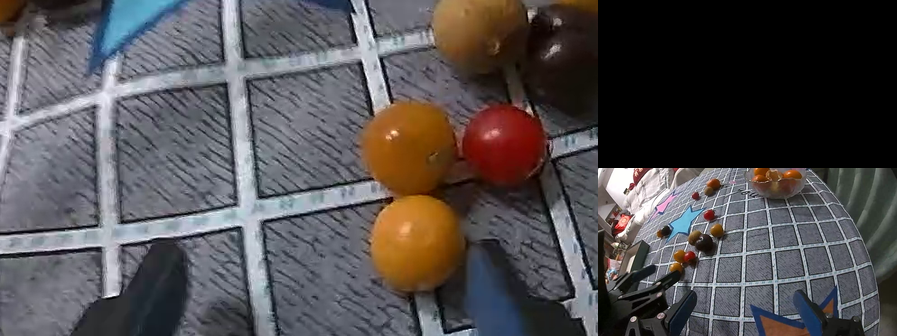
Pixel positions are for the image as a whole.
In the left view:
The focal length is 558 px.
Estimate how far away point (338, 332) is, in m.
0.125
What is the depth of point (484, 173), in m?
0.133
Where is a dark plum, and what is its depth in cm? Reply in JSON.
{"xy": [570, 58], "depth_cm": 13.6}
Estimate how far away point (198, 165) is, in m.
0.149
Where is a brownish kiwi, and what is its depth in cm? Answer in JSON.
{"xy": [478, 25], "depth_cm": 14.1}
